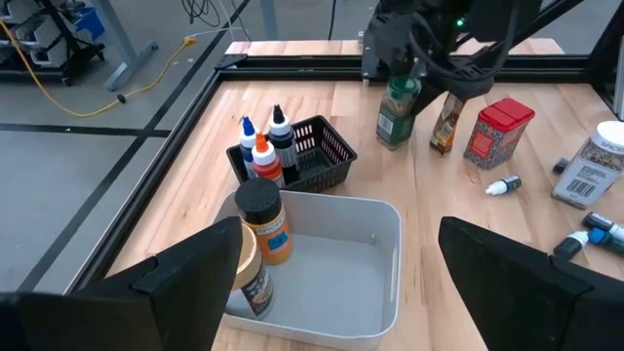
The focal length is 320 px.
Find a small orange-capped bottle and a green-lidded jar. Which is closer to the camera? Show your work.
Small orange-capped bottle: pixel (267, 167), depth: about 38.7 cm
Green-lidded jar: pixel (395, 122), depth: about 46.8 cm
Comparison: 38.7 < 46.8
Closer: small orange-capped bottle
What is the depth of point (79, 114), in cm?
213.8
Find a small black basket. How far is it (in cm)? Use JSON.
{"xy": [326, 155], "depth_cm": 49.7}
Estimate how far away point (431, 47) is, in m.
0.36
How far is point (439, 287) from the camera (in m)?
0.35
